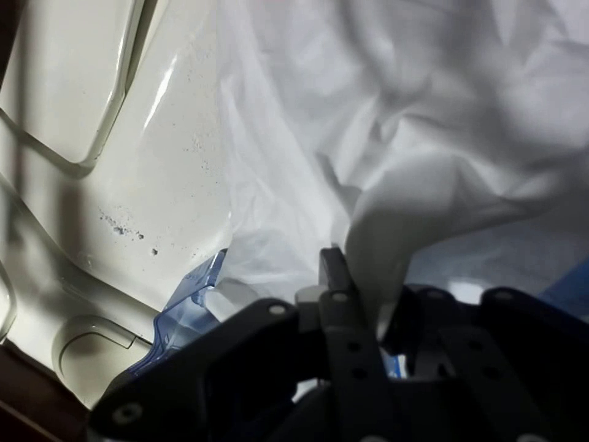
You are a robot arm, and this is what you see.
[request] What distance separates the spot at (x=181, y=172) from the camera? Tell me briefly.
[reply] It's 36.4 cm away.
[request] Estimate how far from the lens the spot at (x=413, y=357) is. Tell me briefly.
[reply] Roughly 11.6 cm from the viewpoint.
[request] Give me the range from the camera to the spot at (x=34, y=121). Tell me briefly.
[reply] Somewhere near 40.3 cm.
[request] From the camera's point of view, is the spot at (x=57, y=33) or the spot at (x=57, y=333) farther away? Tell me briefly.
[reply] The spot at (x=57, y=333) is further away.
[request] From the camera, how far is the spot at (x=94, y=64)? Tell me briefly.
[reply] About 34.9 cm from the camera.
[request] i need the depth for the spot at (x=437, y=295)
Tell me briefly.
[reply] The spot at (x=437, y=295) sits about 13.2 cm away.
[request] Report the point-to-point distance between the spot at (x=57, y=33) and the spot at (x=437, y=295). Tell me briefly.
[reply] Roughly 37.2 cm.
